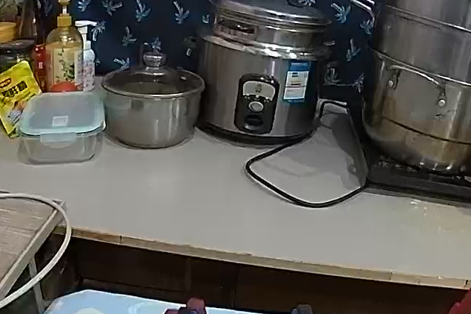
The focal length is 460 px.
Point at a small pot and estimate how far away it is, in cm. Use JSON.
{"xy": [153, 104], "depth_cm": 75.8}
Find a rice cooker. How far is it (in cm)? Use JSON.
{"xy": [261, 74], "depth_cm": 77.4}
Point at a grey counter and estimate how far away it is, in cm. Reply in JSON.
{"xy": [317, 215], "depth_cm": 67.9}
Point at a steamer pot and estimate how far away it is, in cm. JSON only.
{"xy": [446, 66], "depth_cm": 65.2}
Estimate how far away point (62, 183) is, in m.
0.67
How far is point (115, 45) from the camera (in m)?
1.11
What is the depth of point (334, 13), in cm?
97.3
